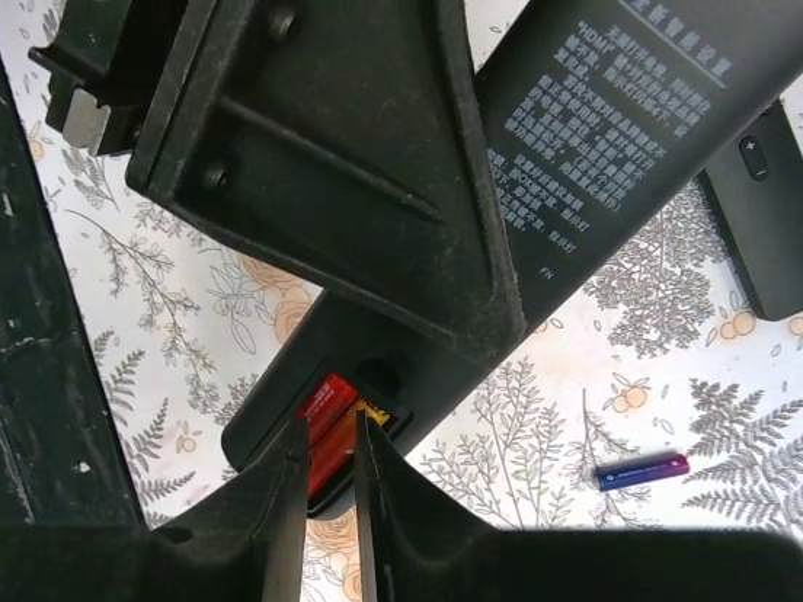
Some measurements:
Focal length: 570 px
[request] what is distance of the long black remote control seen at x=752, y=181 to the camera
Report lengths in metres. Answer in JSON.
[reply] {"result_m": 0.248}
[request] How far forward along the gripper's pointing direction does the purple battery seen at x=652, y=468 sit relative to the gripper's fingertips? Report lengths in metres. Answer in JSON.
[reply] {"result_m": 0.055}
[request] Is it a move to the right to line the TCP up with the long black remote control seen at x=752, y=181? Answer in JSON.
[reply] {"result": true}
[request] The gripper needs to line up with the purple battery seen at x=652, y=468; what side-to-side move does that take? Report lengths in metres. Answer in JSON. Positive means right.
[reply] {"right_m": 0.154}
